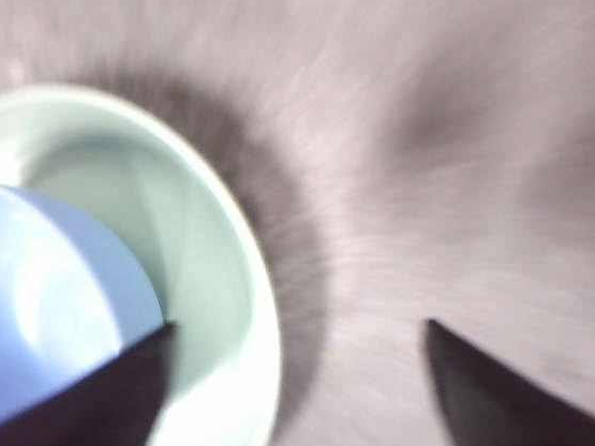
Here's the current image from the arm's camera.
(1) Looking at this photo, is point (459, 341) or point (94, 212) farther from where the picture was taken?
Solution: Point (94, 212).
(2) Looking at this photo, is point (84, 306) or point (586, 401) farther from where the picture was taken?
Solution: Point (84, 306).
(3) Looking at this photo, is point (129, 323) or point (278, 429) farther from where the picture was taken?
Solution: Point (278, 429).
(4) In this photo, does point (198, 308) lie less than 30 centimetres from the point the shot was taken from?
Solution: Yes.
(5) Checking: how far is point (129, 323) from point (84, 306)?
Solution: 6.0 centimetres.
